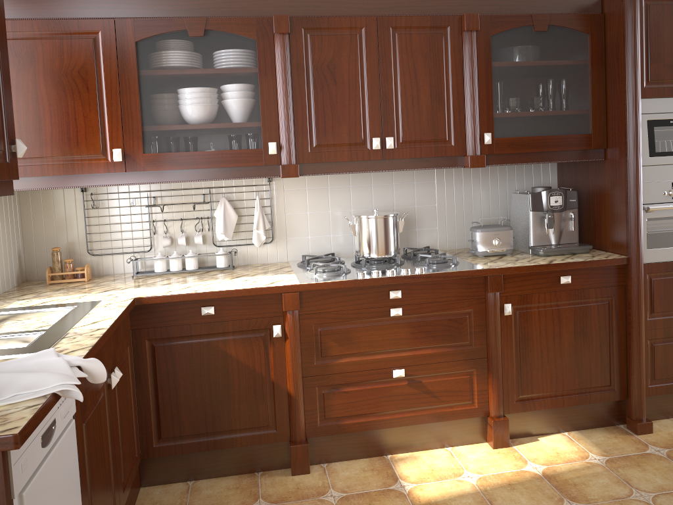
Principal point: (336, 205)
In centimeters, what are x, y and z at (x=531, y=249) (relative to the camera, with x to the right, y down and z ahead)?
(95, 21, 283)

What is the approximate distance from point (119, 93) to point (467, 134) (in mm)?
1520

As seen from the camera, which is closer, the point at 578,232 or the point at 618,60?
the point at 618,60

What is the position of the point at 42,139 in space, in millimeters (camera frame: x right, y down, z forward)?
(-1198, -272, 2366)

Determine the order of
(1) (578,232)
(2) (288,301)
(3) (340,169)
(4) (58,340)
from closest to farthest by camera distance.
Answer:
(4) (58,340)
(2) (288,301)
(3) (340,169)
(1) (578,232)

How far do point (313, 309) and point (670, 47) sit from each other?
2010 mm

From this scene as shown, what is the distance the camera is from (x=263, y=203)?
2981mm

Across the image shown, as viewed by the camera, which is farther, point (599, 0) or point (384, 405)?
point (599, 0)

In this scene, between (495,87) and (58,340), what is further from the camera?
(495,87)

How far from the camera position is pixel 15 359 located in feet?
4.82

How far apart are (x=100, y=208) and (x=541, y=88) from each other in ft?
7.15

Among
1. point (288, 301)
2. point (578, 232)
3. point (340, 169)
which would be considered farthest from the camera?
point (578, 232)

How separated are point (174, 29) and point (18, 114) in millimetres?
713

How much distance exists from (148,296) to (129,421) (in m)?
0.47

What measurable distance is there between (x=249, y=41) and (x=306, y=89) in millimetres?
316

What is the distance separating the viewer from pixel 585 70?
8.95 feet

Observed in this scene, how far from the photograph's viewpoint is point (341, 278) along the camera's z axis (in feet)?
8.12

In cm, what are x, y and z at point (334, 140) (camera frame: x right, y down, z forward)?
(-1, -29, 256)

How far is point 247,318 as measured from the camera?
2.42 m

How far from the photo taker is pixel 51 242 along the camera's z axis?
2.83 m

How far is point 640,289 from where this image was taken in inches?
103

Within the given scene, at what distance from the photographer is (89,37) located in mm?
2378

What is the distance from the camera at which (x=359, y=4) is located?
256cm
